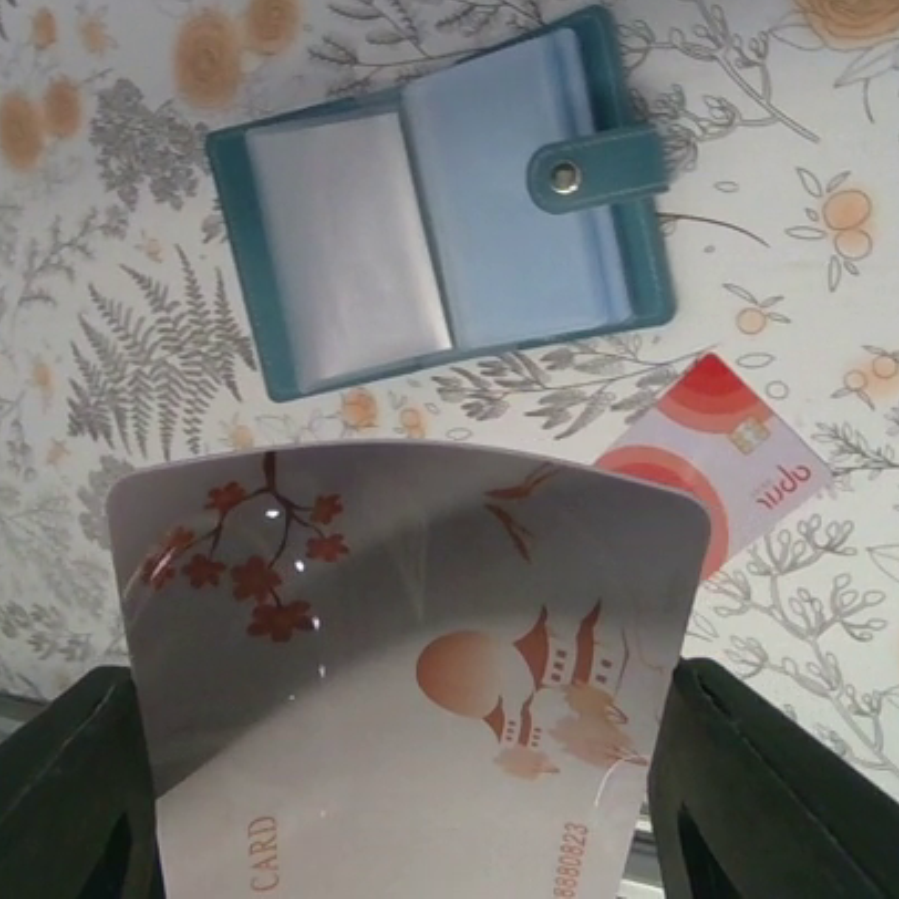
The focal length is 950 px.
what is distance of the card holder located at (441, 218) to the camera It's 33.8 centimeters away.
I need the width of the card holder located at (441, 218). 9.9 centimeters wide.
